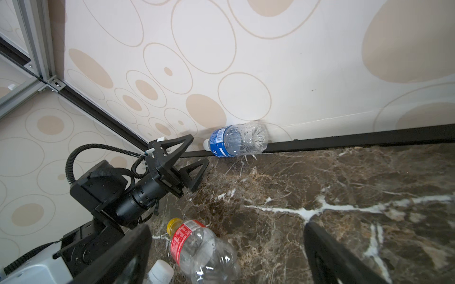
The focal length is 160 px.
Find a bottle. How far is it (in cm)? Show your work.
Location: (237, 144)
Endpoints: (233, 125), (238, 156)
Size in the image = √((238 − 233)² + (156 − 125)²) = 31 px
Real size ≈ 6.5 cm
Distance from the camera = focal length × real size / size in the image = 160 × 6.5 / 31 = 33.5 cm
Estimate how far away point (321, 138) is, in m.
0.279
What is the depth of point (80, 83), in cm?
48.6
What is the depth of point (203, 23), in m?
0.219
